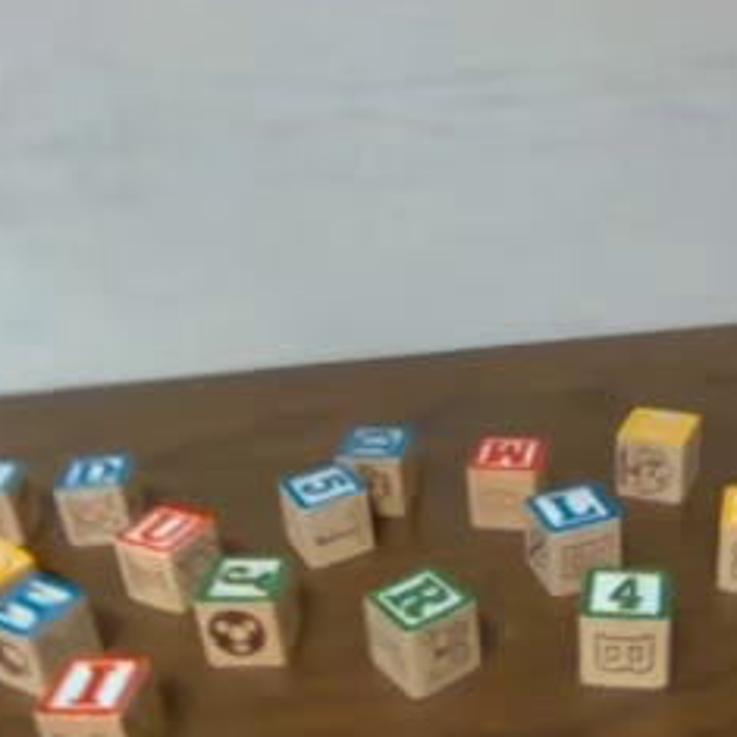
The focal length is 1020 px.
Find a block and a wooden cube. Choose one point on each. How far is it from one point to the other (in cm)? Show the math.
Block: pixel (424, 622), depth ≈ 34.8 cm
Wooden cube: pixel (101, 726), depth ≈ 32.3 cm
Offset across the image ≈ 10.7 cm
Depth offset = 34.8 − 32.3 = 2.5 cm
Total distance = √(offset across the image² + depth offset²) = √(10.7² + 2.5²) = 11.0 cm
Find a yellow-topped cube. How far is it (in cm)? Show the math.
Location: (660, 434)
Opposite edges: (660, 412), (660, 500)
Span in pixels = 500 − 412 = 88 px
Physical span ≈ 3.9 cm
Depth = focal length × physical span ÷ span in pixels = 1020 × 3.9 ÷ 88 = 45.2 cm
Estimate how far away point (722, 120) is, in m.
0.559
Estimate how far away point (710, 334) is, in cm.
60.8
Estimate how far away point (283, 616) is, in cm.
37.7
